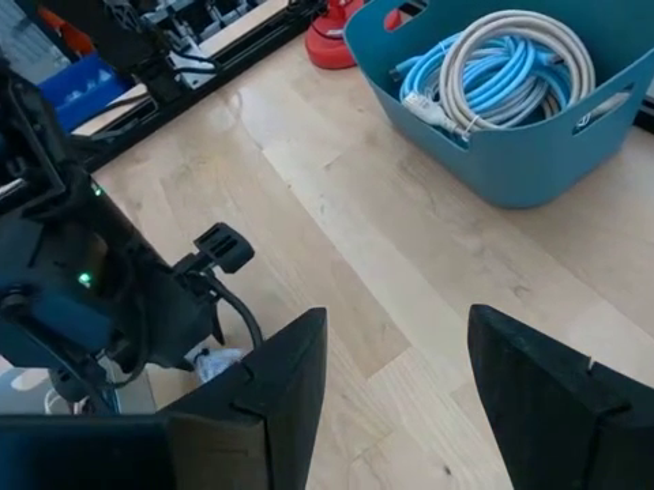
[INFO] fingertip distance (the teal bin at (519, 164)): 10.6 inches
